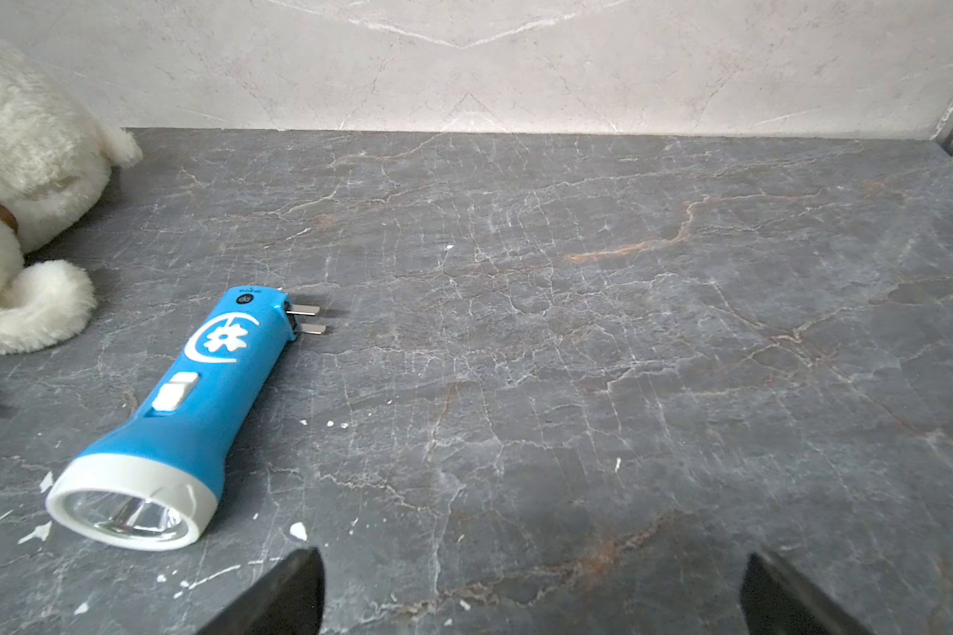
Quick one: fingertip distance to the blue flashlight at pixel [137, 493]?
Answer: 145 millimeters
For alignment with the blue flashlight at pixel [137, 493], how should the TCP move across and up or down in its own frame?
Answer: left: 136 millimeters, down: 26 millimeters
